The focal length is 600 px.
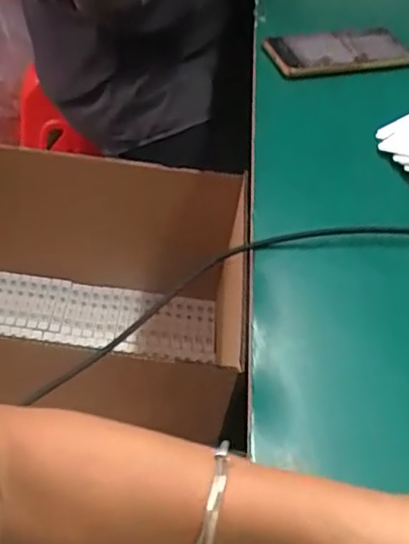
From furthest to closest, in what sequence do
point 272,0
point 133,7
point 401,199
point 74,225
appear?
1. point 74,225
2. point 272,0
3. point 133,7
4. point 401,199

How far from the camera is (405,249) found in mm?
510

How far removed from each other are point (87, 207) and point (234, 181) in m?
0.259

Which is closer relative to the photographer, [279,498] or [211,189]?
[279,498]

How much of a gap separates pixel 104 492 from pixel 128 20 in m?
0.650

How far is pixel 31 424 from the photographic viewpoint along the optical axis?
304mm

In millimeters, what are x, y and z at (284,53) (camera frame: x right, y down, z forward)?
(87, -241, 683)

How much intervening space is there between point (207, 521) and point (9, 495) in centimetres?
9.9

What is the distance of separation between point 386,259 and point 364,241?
0.074ft

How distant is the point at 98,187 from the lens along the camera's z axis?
946 millimetres

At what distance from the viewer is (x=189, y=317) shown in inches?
43.21

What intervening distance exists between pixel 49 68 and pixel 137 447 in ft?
2.863

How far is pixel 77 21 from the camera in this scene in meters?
0.856

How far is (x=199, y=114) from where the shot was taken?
0.922 m

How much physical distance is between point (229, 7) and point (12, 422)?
71.9cm

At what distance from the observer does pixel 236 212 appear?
0.943 metres

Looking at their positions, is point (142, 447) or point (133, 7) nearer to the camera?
point (142, 447)

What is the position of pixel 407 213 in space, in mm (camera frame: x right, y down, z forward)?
(180, -52, 555)

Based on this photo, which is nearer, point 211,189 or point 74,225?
point 211,189

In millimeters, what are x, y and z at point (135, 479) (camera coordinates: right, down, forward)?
(-33, 100, 284)

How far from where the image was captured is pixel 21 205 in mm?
1007

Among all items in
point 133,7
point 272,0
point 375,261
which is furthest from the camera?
point 272,0

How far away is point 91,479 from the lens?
28.8 cm
